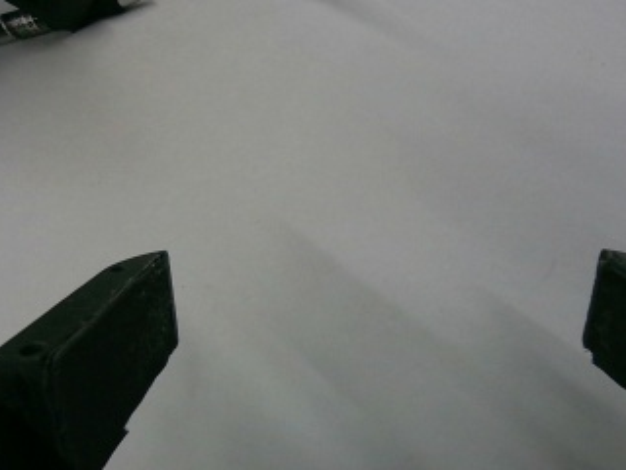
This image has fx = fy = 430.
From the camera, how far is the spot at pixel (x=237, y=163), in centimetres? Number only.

16.3

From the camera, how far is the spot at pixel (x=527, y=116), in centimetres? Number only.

14.8

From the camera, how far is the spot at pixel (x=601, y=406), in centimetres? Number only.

10.5

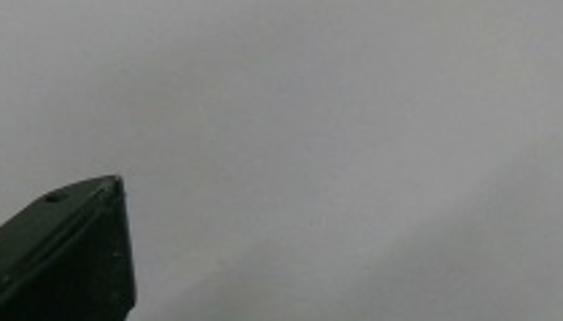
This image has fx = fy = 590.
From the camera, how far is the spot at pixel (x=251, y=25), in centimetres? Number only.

16.0

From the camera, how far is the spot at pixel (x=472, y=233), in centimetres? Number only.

12.8

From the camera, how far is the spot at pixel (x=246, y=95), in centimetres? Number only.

14.9

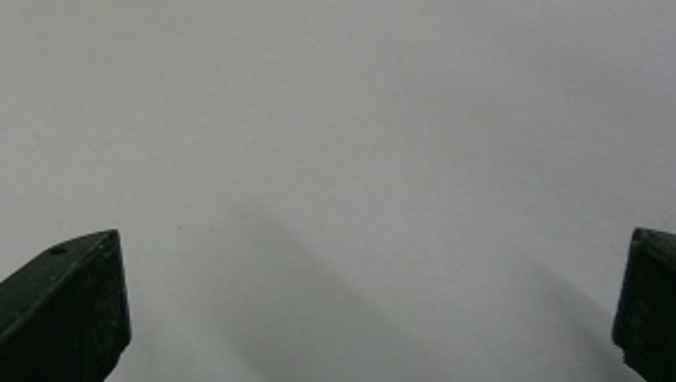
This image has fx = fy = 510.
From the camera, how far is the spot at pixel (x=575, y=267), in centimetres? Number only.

11.6

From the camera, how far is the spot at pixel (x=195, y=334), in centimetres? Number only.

11.9

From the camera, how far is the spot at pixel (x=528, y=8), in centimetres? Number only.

15.0

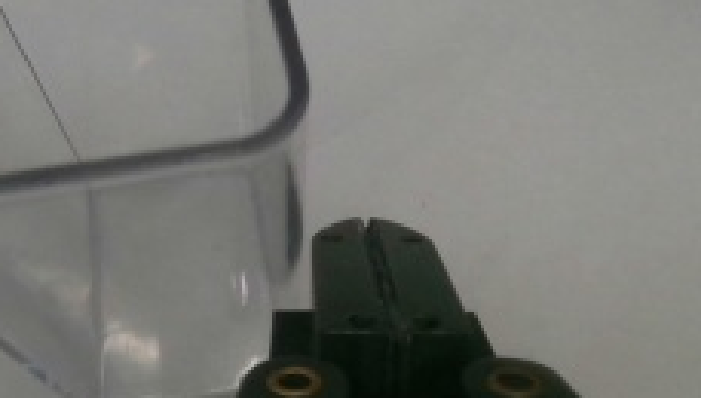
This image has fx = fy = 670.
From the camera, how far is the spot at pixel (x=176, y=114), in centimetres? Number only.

17.0

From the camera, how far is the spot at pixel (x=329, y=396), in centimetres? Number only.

6.9

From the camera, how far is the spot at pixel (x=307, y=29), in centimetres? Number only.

18.9

